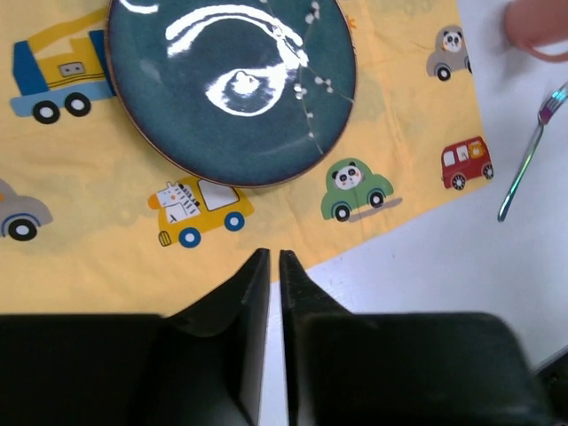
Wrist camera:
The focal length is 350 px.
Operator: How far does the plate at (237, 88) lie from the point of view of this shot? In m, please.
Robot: 0.307 m
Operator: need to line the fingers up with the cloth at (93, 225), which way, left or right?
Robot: Left
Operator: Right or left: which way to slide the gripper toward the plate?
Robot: Left
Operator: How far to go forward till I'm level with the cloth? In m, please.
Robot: 0.087 m
